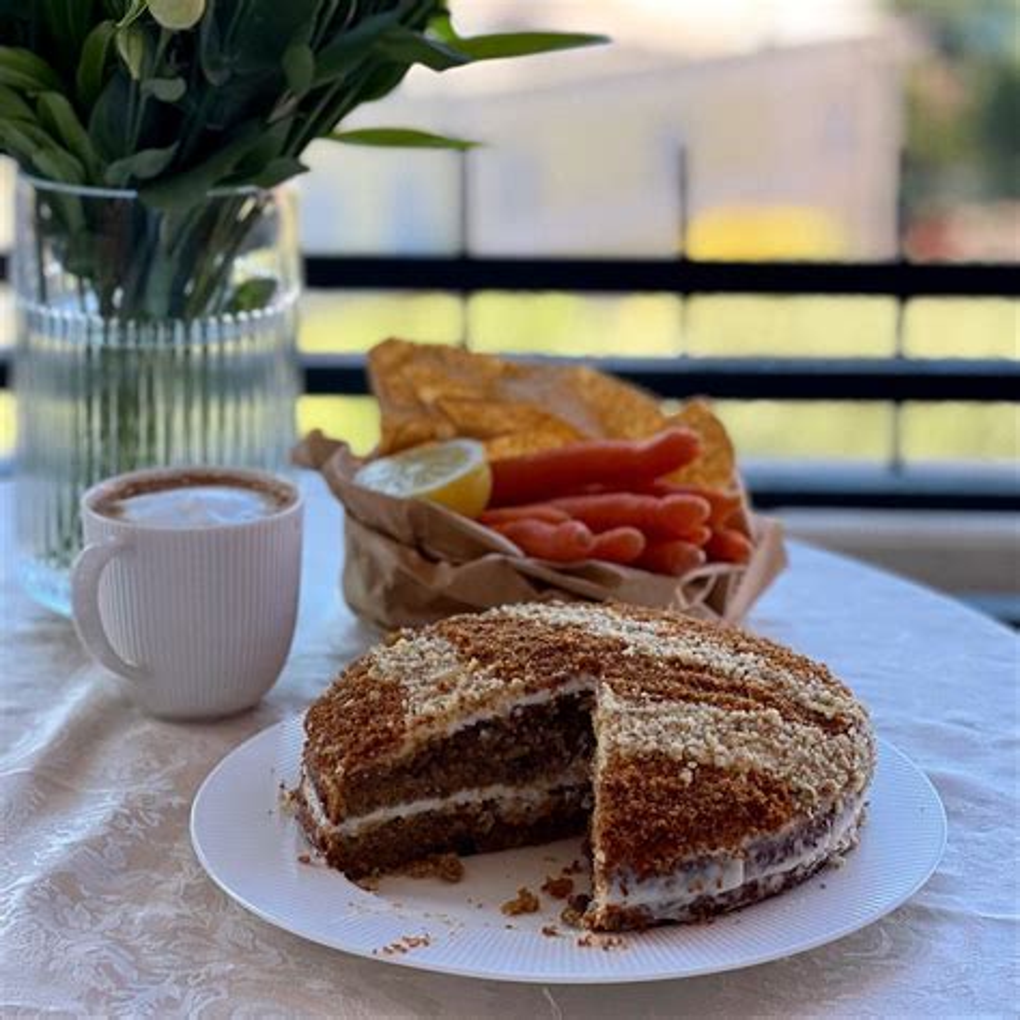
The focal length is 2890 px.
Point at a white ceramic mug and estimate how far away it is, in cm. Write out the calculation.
Position in the image: (190, 597)
Opposite edges: (121, 476), (250, 704)
Apparent size = √((250 − 121)² + (704 − 476)²) = 262 px
Actual size ≈ 10.4 cm
Depth = focal length × actual size ÷ apparent size = 2890 × 10.4 ÷ 262 = 114.7 cm
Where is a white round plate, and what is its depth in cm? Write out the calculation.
Position in the image: (489, 881)
Opposite edges: (205, 868), (902, 900)
Apparent size = √((902 − 205)² + (900 − 868)²) = 698 px
Actual size ≈ 24.1 cm
Depth = focal length × actual size ÷ apparent size = 2890 × 24.1 ÷ 698 = 99.8 cm
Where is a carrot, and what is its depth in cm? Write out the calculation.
Position in the image: (590, 465)
Opposite edges: (493, 485), (698, 446)
Apparent size = √((698 − 493)² + (485 − 446)²) = 209 px
Actual size ≈ 9.2 cm
Depth = focal length × actual size ÷ apparent size = 2890 × 9.2 ÷ 209 = 127.2 cm
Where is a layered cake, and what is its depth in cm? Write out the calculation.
Position in the image: (590, 754)
Opposite edges: (306, 741), (870, 771)
Apparent size = √((870 − 306)² + (771 − 741)²) = 565 px
Actual size ≈ 20.5 cm
Depth = focal length × actual size ÷ apparent size = 2890 × 20.5 ÷ 565 = 104.9 cm
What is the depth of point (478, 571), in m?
1.202
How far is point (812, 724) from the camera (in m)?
1.041
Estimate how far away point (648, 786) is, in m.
0.995
